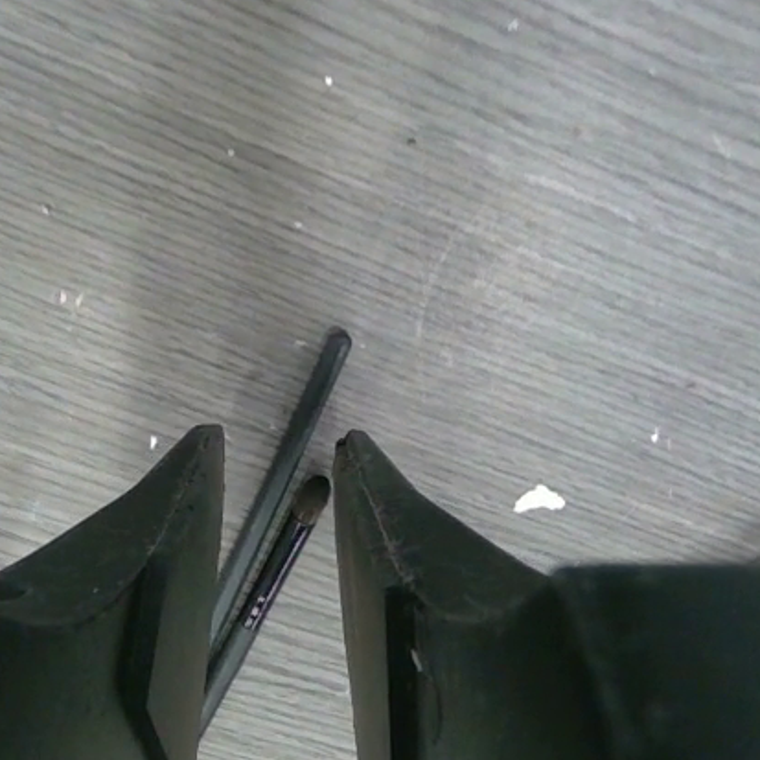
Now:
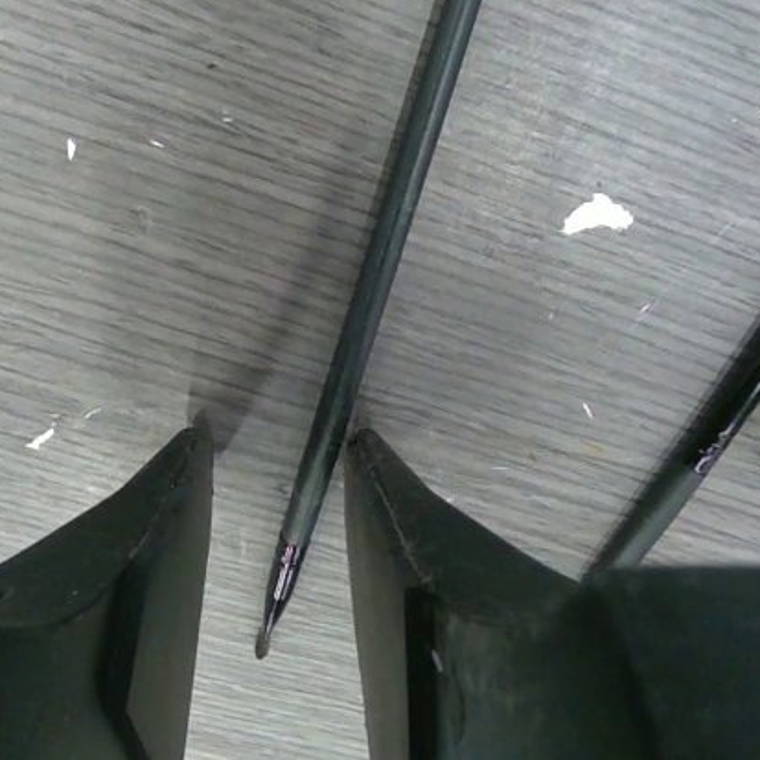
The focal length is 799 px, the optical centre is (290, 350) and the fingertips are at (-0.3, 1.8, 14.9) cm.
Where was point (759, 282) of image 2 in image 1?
[656, 548]
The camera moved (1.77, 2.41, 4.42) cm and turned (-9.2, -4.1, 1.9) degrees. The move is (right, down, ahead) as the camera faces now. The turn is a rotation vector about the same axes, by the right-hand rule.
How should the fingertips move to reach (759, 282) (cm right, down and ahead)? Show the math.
In image 1: (656, 548)
Lens distortion: small
Without the rotation = (656, 548) rotated by (9.2, 4.1, -1.9) degrees = (722, 407)
Parallax in y = 407 − 282 = 125 px
Pixels from centre = 407 − 350 = 57 px
Depth = (focal length × move down − pixels from centre × move ahead) ÷ parallax = (799 × 2.41 − 57 × 4.42) ÷ 125 = (1925.59 − 251.94) ÷ 125 = 1673.65 ÷ 125 = 13.4 cm
Right of the camera = (x − centre x) × depth ÷ focal length = (759 − 290) × 13.4 ÷ 799 = 7.9 cm
Down from the camera = (y − centre y) × depth ÷ focal length = (282 − 350) × 13.4 ÷ 799 = -1.1 cm
From the fingertips = (right, down, depth) − fingertips = (7.9, -1.1, 13.4) − (-0.3, 1.8, 14.9) = (8.2, -2.9, -1.5) cm
Between the fingers? no
